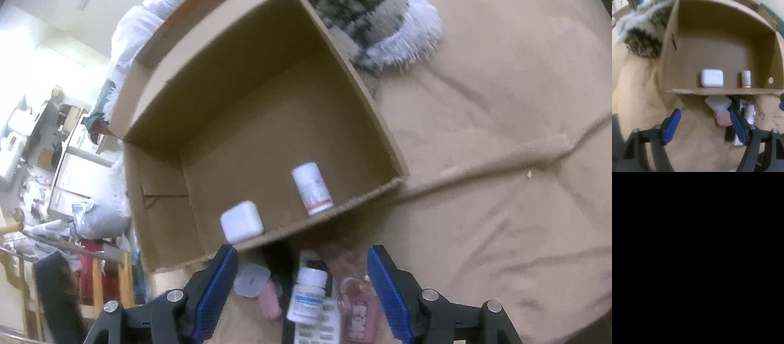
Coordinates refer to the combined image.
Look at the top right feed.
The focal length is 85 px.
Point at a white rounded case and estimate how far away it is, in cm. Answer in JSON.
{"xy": [711, 80], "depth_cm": 19.1}
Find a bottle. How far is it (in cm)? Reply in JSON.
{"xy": [749, 114], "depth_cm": 16.4}
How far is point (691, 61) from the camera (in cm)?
19.8
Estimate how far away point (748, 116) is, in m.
0.161
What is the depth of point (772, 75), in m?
0.198
